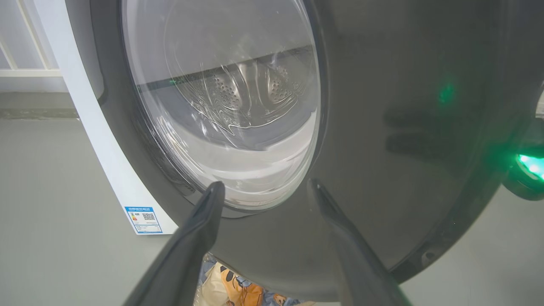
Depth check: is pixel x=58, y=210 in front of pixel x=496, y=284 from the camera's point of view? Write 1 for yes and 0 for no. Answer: 0
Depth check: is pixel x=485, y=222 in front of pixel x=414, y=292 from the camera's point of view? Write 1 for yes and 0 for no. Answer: 0
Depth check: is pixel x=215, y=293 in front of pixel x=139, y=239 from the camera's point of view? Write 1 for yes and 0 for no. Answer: 1
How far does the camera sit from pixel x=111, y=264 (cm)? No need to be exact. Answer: 49
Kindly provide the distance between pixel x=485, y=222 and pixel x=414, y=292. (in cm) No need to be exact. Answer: 43
